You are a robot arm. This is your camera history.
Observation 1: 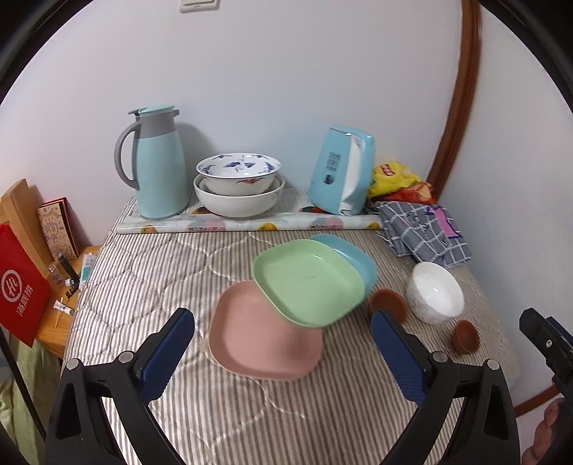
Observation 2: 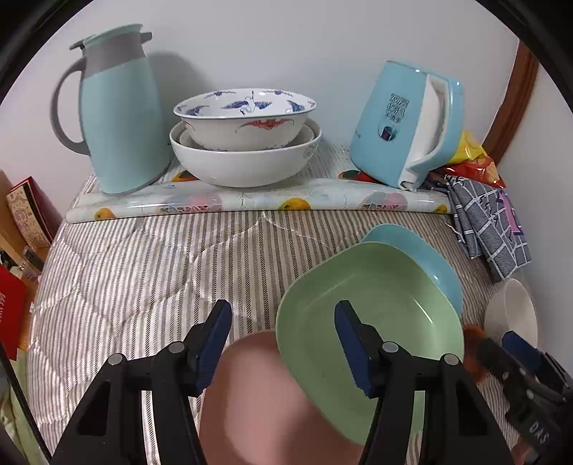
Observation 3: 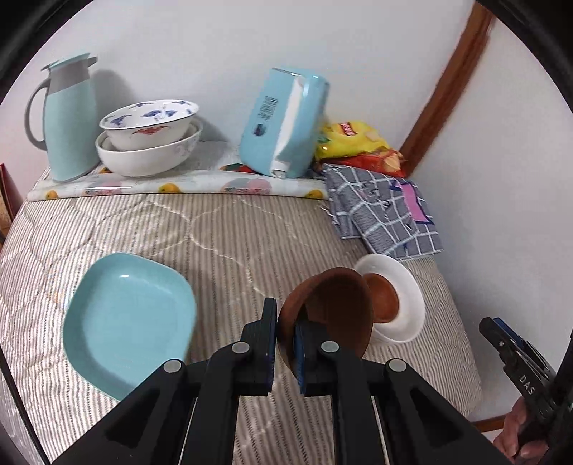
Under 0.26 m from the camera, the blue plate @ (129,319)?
Yes.
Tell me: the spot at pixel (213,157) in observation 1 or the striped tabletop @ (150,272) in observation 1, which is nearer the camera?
striped tabletop @ (150,272) in observation 1
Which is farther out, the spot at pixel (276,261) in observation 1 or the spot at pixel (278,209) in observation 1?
spot at pixel (278,209) in observation 1
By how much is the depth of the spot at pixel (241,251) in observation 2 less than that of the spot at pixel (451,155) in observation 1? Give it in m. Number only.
0.324
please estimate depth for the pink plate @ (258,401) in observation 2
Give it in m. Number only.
0.141
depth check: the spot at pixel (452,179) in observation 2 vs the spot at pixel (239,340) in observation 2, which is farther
spot at pixel (452,179) in observation 2
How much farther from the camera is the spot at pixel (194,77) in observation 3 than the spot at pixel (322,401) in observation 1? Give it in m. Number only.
0.088
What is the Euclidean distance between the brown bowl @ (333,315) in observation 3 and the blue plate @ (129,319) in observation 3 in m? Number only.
0.202
